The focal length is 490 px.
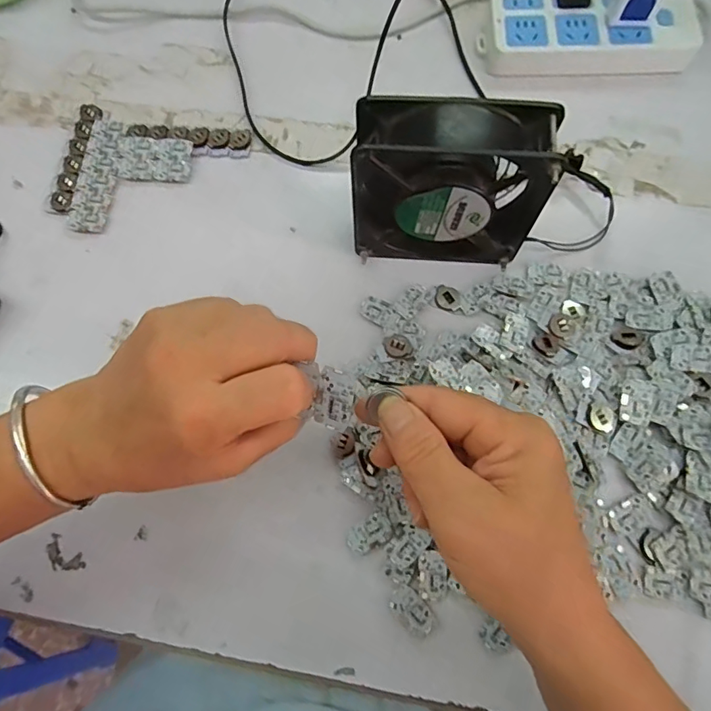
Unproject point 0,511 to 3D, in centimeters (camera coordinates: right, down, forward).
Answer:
(-16.0, 7.0, 21.8)

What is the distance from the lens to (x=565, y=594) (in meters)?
0.19

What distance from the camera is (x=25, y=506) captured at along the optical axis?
0.22m

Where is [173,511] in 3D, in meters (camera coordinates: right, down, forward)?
(-0.122, 0.104, 0.326)

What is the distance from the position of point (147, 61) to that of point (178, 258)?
0.21 meters

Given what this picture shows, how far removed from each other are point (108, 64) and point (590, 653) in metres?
0.56

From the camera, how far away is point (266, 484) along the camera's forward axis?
0.33 m

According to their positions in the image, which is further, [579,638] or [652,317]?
[652,317]

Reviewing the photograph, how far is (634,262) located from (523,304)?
9.0 cm

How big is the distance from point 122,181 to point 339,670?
399 mm

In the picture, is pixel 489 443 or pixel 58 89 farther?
pixel 58 89

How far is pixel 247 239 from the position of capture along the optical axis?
1.285 feet

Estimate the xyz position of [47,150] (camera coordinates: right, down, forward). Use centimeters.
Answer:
(-26.5, -17.5, 41.1)

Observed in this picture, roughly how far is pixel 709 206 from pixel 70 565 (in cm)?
53.1

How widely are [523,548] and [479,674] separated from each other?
15.9 centimetres

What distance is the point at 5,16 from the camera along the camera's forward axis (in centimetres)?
47.0

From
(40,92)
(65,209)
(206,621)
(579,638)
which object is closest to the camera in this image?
(579,638)

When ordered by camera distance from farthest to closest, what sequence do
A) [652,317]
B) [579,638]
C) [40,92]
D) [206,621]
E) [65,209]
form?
[40,92] > [65,209] > [652,317] > [206,621] > [579,638]

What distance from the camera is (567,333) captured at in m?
0.34

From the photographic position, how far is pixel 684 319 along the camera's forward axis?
1.121 feet

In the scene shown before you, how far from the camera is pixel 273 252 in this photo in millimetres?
390

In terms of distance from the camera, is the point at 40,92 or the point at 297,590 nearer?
the point at 297,590

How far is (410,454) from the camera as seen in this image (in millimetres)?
204
